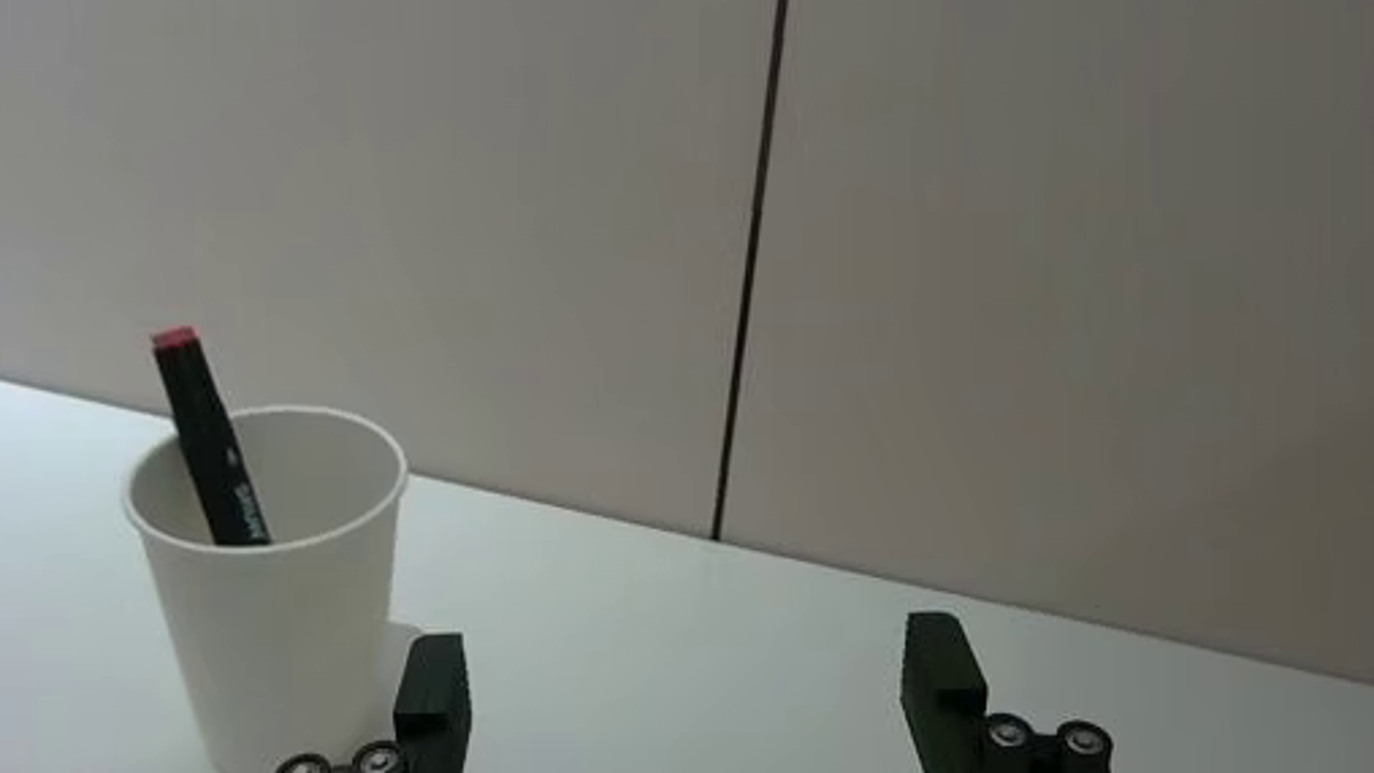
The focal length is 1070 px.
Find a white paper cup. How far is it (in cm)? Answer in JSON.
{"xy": [272, 625], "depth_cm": 32.8}
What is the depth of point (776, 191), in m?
0.450
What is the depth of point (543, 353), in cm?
51.1
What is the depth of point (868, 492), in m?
0.494
